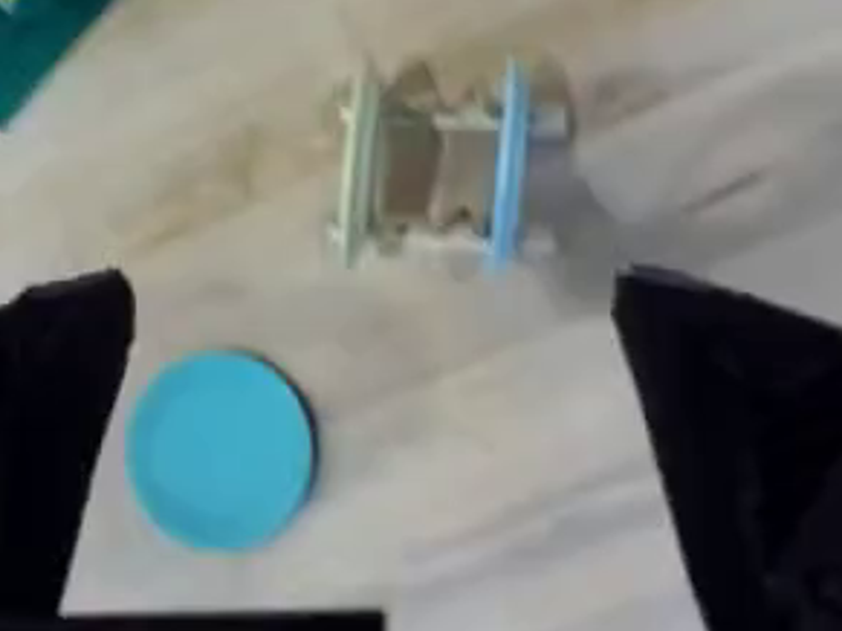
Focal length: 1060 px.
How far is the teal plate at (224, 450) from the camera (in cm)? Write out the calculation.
Actual size ≈ 11.2 cm
Opposite edges: (221, 351), (221, 548)
Size in the image = 548 - 351 = 197 px
Distance from the camera = focal length × actual size / size in the image = 1060 × 11.2 / 197 = 60.3 cm
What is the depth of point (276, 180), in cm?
62.2
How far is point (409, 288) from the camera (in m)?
0.60
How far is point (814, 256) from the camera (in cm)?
54.8
